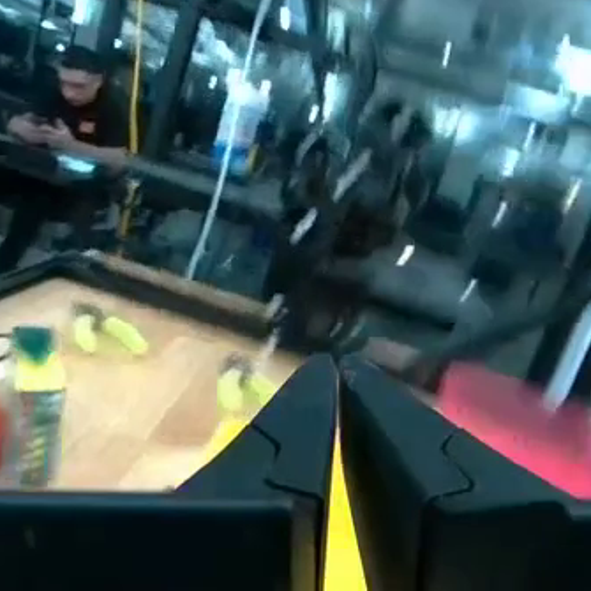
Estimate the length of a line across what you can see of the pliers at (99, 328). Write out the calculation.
True span ≈ 7.0 cm
Endpoints: (72, 328), (137, 330)
Span in pixels = √((137 - 72)² + (330 - 328)²) = 65 px
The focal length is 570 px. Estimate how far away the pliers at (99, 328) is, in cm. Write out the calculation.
Distance from the camera = focal length · true span / span in pixels = 570 · 7.0 / 65 = 61.4 cm
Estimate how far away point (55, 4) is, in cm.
311.8
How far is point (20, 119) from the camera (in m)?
2.16
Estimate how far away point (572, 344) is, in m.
0.79
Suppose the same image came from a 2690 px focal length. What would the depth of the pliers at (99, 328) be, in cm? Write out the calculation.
Distance from the camera = focal length · true span / span in pixels = 2690 · 7.0 / 65 = 289.7 cm
